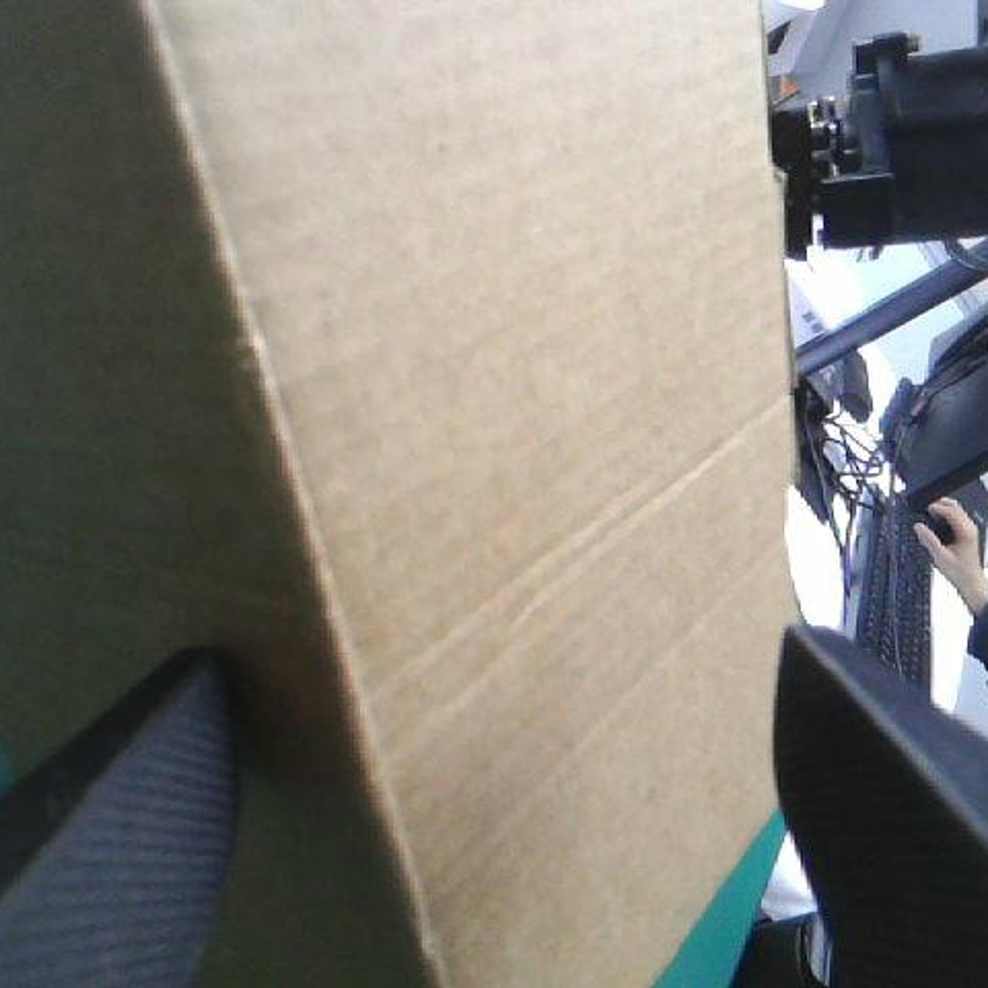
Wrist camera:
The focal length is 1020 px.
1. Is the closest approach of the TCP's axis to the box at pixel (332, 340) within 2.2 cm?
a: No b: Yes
a
